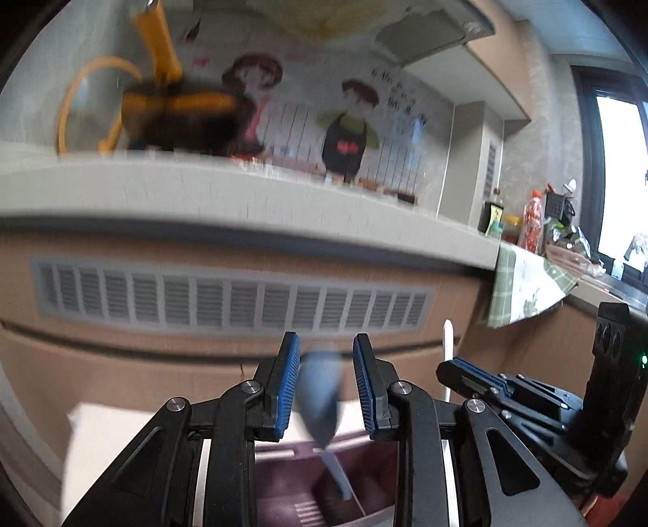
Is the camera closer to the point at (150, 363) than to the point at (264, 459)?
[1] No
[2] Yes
1
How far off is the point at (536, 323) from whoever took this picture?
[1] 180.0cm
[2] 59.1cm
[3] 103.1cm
2
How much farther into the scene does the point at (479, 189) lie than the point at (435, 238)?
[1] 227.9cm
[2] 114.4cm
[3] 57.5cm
3
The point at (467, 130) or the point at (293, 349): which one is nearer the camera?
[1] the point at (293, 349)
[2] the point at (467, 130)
1
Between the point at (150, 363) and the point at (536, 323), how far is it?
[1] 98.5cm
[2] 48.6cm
1
